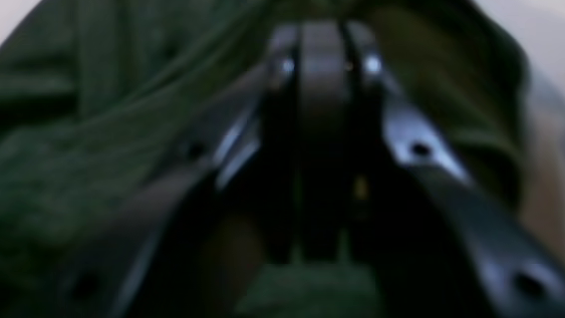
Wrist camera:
Q1. Tell me how far into the scene pixel x=202, y=179 sits, measured from the camera. (in centimetres) Return JSON.
A1. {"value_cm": 8.0}

Q2. Does pixel x=17, y=96 lie farther from the camera than pixel x=482, y=243? Return JSON.
A2. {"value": true}

Q3. What's the spatial distance between pixel x=482, y=243 and pixel x=237, y=155? (in centimetres) Return JSON.
A3. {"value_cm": 3.9}

Q4. What's farther from the viewpoint: pixel x=563, y=166 or pixel x=237, y=155? Return JSON.
A4. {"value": "pixel x=563, y=166"}

Q5. What's the camera depth reading for pixel x=60, y=1? (in centimetres) Return JSON.
A5. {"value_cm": 23.1}

Q6. What's the spatial distance between pixel x=563, y=166 and pixel x=158, y=12? (in centimetres) Return JSON.
A6. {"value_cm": 20.6}

